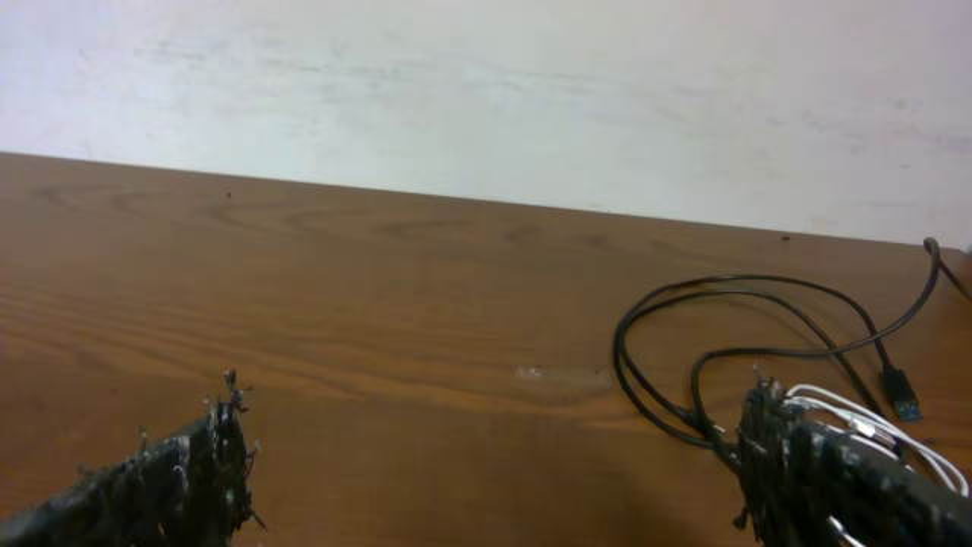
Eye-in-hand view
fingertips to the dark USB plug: 40 cm
